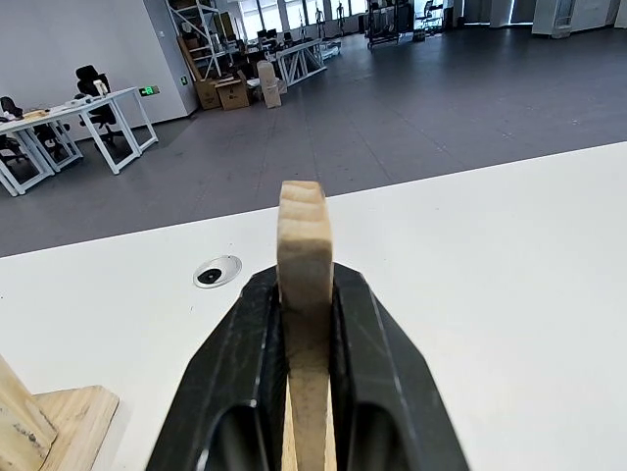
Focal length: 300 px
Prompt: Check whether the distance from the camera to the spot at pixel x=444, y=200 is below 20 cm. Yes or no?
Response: no

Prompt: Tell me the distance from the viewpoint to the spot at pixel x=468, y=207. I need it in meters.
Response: 0.360 m

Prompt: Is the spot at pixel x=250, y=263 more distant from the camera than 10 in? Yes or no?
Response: yes

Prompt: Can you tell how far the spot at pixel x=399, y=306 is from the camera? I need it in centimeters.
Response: 26.6 cm

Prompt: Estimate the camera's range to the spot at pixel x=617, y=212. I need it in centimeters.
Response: 30.6 cm

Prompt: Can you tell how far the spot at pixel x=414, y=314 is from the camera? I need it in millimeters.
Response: 257 mm

